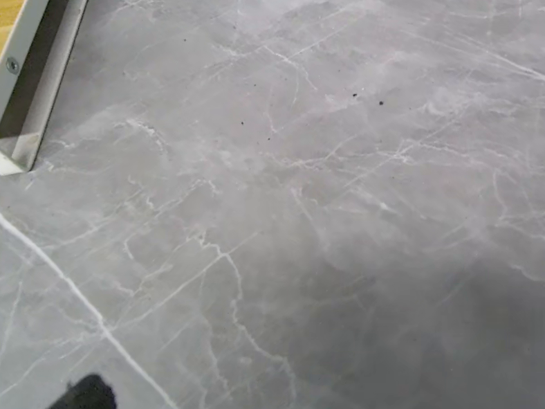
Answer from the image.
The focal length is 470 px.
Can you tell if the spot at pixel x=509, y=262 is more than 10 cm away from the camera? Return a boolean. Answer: true
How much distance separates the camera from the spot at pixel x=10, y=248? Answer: approx. 22.3 cm
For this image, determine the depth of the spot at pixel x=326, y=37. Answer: approx. 24.4 cm
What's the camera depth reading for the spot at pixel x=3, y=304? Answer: approx. 21.0 cm
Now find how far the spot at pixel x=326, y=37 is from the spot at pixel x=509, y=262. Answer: approx. 14.2 cm
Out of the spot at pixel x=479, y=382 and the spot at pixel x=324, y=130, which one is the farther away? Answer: the spot at pixel x=324, y=130
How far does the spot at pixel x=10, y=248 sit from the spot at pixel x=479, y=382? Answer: approx. 19.5 cm
